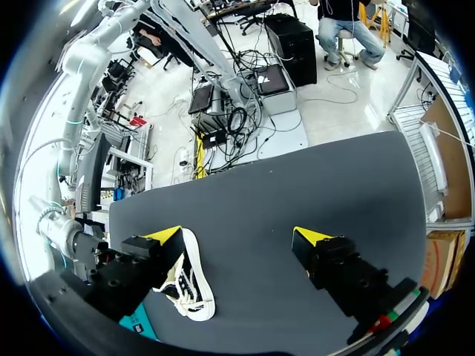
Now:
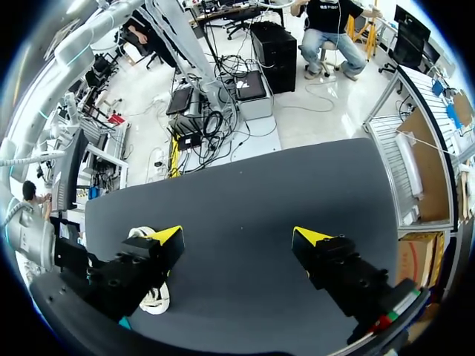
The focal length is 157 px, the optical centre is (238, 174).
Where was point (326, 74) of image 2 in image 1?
[346, 64]
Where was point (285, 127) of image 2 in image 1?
[310, 121]
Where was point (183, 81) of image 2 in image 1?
[203, 80]
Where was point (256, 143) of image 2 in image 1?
[282, 138]
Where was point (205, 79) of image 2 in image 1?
[225, 76]
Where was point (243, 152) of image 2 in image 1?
[269, 148]
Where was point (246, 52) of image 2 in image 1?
[263, 46]
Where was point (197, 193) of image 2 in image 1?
[224, 194]
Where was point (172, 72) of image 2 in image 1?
[190, 71]
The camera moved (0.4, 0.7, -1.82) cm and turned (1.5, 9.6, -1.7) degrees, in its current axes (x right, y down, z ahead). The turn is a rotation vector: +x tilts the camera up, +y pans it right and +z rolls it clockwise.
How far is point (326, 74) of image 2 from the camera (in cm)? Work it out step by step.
Match in image 1: (346, 64)
Lens distortion: too large to triangulate
Depth ≈ 122.7 cm
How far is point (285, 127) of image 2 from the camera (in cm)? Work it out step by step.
Match in image 1: (310, 121)
Lens distortion: too large to triangulate
Depth ≈ 116.6 cm
